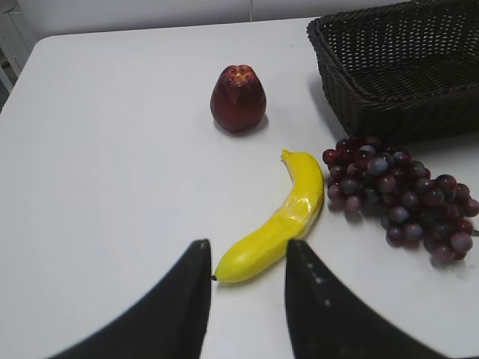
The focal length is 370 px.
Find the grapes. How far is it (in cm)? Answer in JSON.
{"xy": [400, 194], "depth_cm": 36.3}
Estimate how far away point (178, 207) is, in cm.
41.9
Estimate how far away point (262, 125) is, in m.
0.504
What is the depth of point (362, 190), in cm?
37.6
